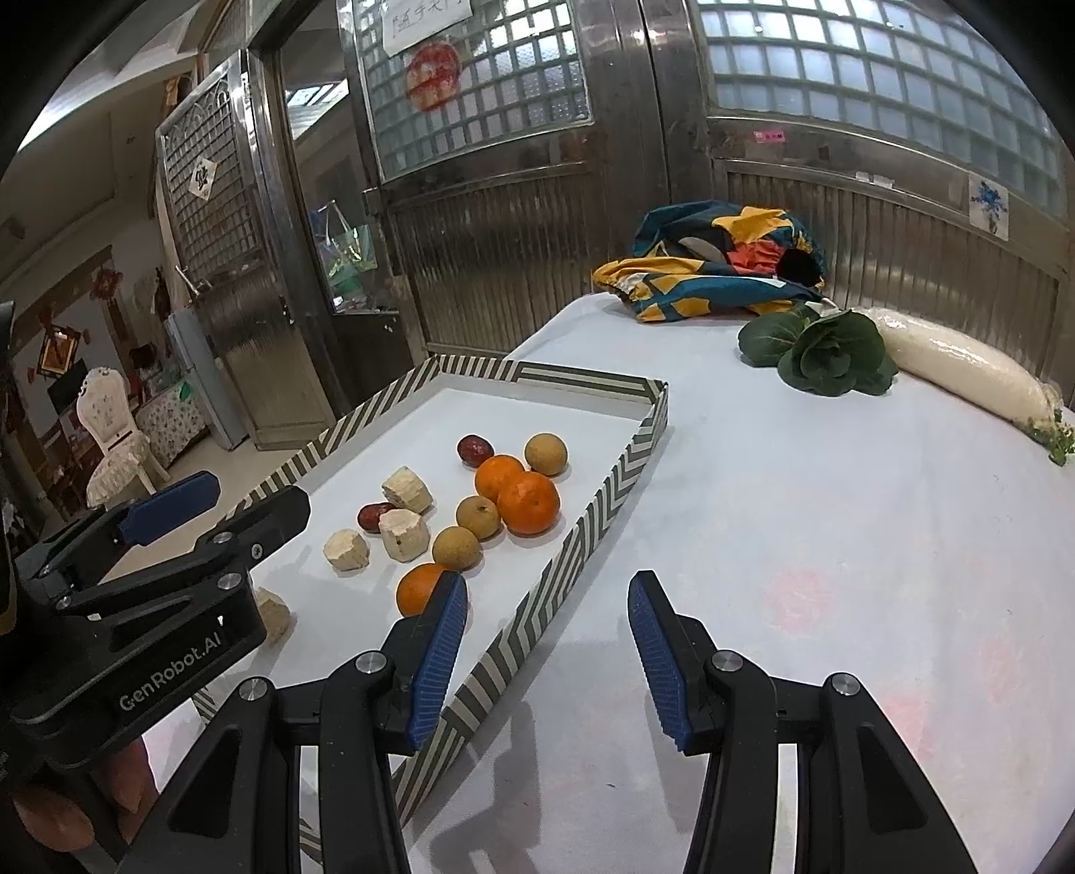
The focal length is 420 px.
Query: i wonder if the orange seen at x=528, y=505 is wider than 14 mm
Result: yes
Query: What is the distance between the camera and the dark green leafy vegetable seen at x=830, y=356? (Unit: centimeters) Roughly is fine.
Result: Somewhere near 31 cm.
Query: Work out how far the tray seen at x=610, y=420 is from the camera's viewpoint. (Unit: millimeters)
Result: Approximately 303 mm.
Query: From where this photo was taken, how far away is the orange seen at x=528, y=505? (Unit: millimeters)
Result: About 216 mm.
